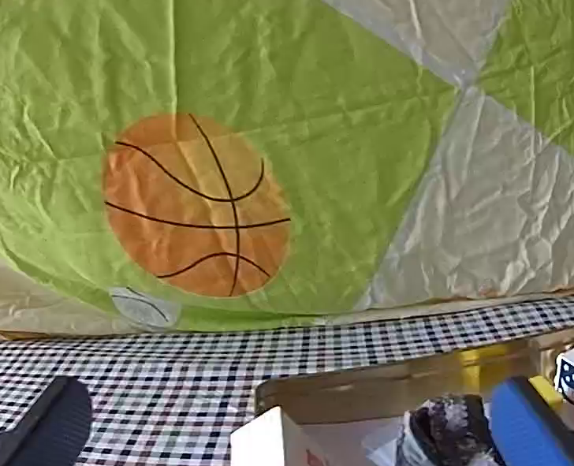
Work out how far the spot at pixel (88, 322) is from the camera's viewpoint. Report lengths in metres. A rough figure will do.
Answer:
~0.45 metres
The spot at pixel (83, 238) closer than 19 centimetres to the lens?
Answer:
no
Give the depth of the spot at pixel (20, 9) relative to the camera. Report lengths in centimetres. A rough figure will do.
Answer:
~34 centimetres
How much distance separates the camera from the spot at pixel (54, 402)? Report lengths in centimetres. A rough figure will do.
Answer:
~9 centimetres
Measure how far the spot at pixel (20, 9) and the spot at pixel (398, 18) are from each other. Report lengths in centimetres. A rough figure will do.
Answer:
~33 centimetres
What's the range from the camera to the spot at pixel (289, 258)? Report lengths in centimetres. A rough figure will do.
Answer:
~41 centimetres
